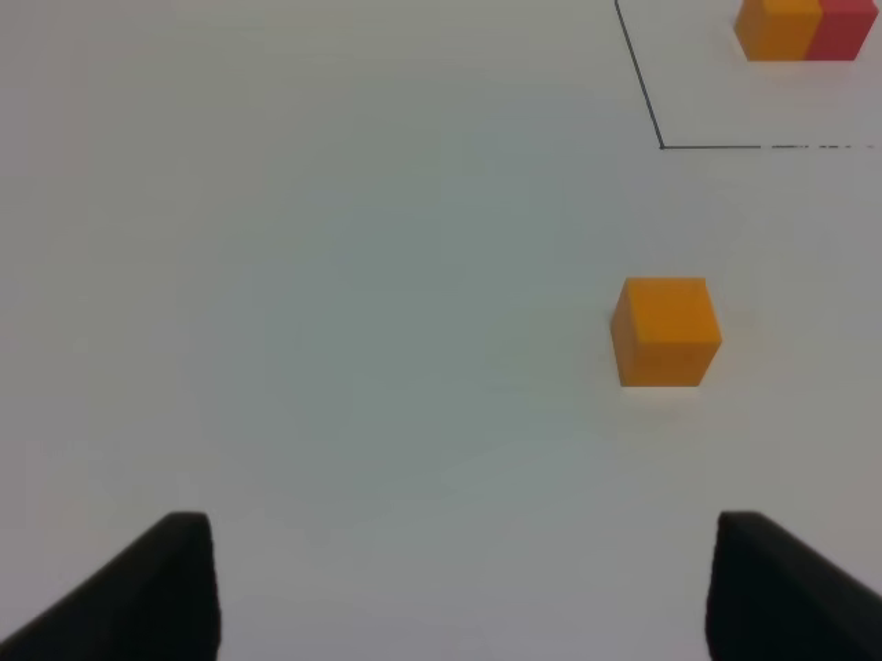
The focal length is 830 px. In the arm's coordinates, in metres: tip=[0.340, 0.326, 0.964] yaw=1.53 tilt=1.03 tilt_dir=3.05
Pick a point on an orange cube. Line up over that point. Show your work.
Orange cube: pixel (664, 332)
Going straight down, the gripper lands: below the image
Gap right in the image ~ 0.112 m
Gap up in the image ~ 0.174 m
Image right, in the arm's axes = (cos(yaw), sin(yaw)) = (cos(1.53), sin(1.53)) = (0.041, 0.999)
Image up, in the arm's axes = (-sin(yaw), cos(yaw)) = (-0.999, 0.041)
Move = gap right * image right + gap up * image up = 0.112 * (0.041, 0.999) + 0.174 * (-0.999, 0.041) = (-0.169, 0.119) m
Goal = tip + move = (0.340, 0.326) + (-0.169, 0.119) = (0.171, 0.445) m
Length of the move = sqrt((-0.169)**2 + 0.119**2) = 0.207 m
Lined up before moving (within 0.02 m)? 0.207 >= 0.02, so no
